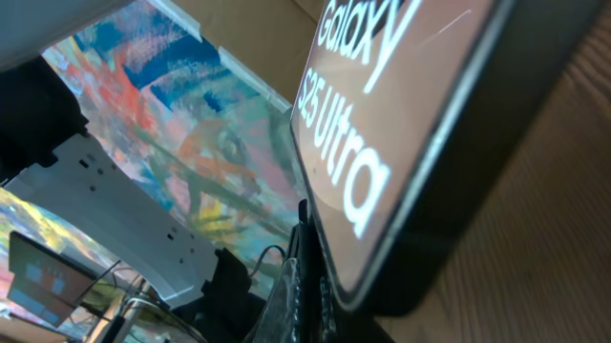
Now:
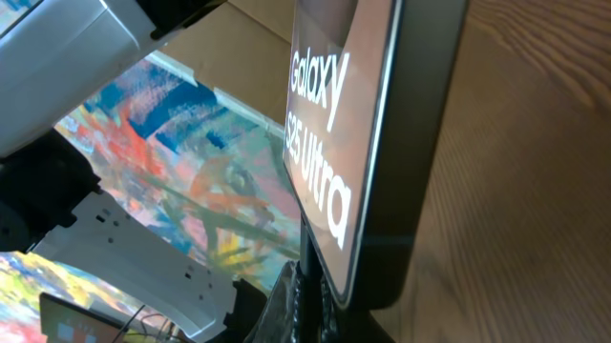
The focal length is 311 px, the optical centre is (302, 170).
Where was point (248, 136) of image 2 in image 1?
[247, 104]
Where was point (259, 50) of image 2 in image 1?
[272, 14]
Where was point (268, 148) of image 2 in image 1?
[266, 119]
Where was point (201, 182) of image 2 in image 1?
[192, 143]
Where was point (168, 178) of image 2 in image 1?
[158, 134]
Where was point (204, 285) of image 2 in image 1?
[186, 249]
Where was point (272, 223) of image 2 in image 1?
[258, 195]
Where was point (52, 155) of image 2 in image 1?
[34, 87]
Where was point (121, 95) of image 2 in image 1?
[119, 38]
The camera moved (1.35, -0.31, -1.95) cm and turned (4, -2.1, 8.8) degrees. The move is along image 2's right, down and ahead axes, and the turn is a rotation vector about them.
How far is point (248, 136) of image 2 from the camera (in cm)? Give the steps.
In image 1: (247, 104)
Lens distortion: small
Without the rotation = (247, 104) rotated by (-4, 2.1, -8.8) degrees = (252, 135)
Disparity in x = 252 - 248 = 4 px, too small to triangulate
Depth ≈ 90.6 cm
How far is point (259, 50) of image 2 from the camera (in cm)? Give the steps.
In image 1: (272, 14)
Lens distortion: small
Without the rotation = (272, 14) rotated by (-4, 2.1, -8.8) degrees = (263, 46)
Disparity in x = 263 - 259 = 4 px, too small to triangulate
Depth ≈ 74.2 cm
